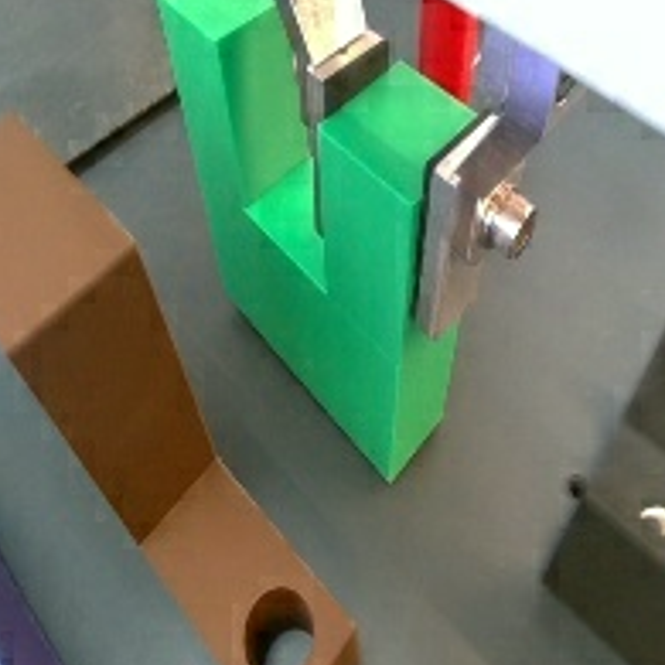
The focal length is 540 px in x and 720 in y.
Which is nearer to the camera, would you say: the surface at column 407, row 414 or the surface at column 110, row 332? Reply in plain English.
Of the surface at column 407, row 414 and the surface at column 110, row 332, the camera is closer to the surface at column 110, row 332.

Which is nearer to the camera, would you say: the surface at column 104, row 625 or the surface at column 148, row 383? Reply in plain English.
Of the surface at column 104, row 625 and the surface at column 148, row 383, the camera is closer to the surface at column 148, row 383.

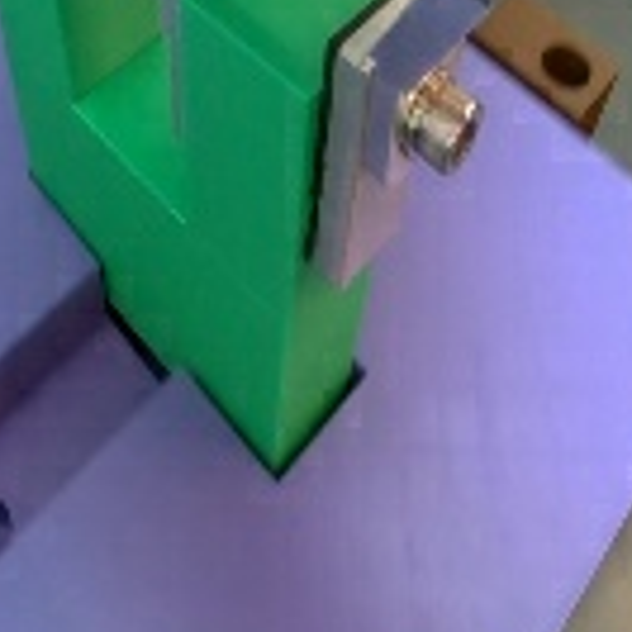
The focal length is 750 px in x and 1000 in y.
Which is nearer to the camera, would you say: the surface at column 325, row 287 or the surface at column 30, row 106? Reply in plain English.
Of the surface at column 325, row 287 and the surface at column 30, row 106, the camera is closer to the surface at column 325, row 287.

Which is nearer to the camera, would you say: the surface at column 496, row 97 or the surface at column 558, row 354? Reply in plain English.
Of the surface at column 496, row 97 and the surface at column 558, row 354, the camera is closer to the surface at column 558, row 354.

